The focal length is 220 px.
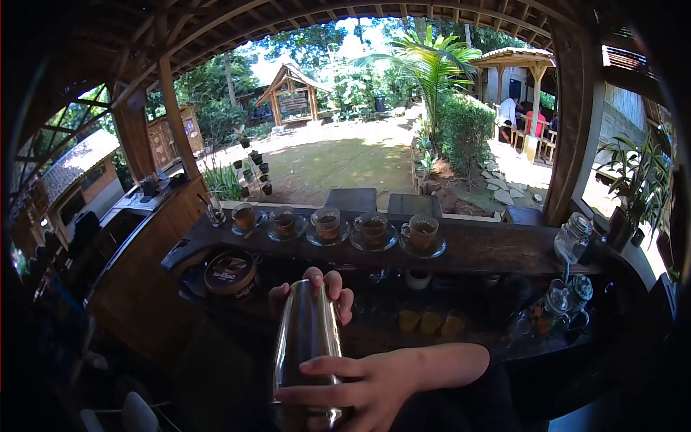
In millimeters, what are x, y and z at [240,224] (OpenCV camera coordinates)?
(-389, 10, 730)

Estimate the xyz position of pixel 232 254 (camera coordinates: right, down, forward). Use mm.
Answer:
(-420, 117, 713)

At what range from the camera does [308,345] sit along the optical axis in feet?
0.632

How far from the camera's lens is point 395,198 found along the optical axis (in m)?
1.312

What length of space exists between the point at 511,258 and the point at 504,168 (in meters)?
3.710

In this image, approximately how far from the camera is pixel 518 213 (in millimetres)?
1066

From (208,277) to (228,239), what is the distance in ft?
0.529

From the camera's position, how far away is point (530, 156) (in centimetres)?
321.8

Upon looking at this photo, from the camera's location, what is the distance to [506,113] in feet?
12.391

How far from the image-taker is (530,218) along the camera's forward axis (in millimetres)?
1008

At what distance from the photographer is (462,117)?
7.415ft

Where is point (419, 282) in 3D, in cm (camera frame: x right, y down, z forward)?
(21.9, 19.0, 64.9)

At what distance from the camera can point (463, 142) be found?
98.35 inches

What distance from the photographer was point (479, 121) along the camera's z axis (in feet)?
7.432
